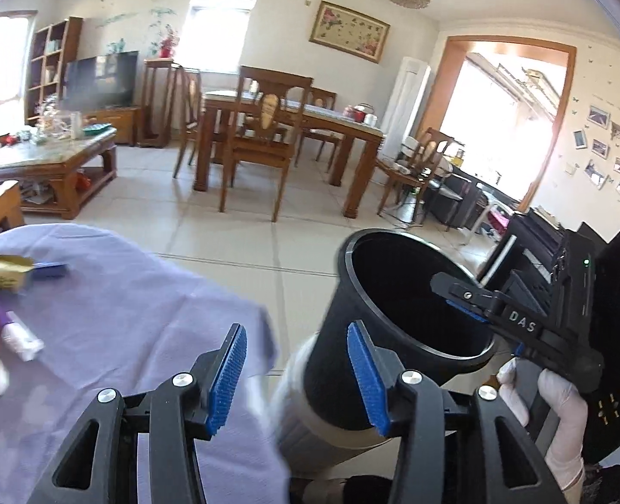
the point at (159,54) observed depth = 2.2 meters
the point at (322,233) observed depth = 1.9 meters
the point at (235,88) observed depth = 2.8 meters
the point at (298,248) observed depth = 1.7 meters
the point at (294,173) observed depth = 2.8 meters
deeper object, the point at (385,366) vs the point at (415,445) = The point at (385,366)
